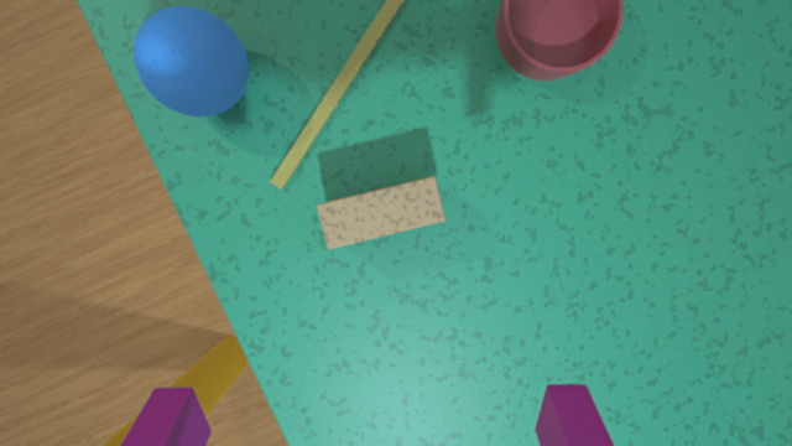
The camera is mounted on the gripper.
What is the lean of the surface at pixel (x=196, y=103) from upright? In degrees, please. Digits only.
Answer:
25
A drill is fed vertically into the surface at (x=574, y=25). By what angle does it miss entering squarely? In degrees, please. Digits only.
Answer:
0
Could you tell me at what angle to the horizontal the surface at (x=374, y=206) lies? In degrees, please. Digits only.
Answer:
0
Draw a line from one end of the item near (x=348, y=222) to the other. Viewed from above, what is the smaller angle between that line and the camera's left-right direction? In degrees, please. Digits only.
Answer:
14
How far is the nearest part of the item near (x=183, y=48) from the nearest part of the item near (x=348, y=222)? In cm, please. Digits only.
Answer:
7.5
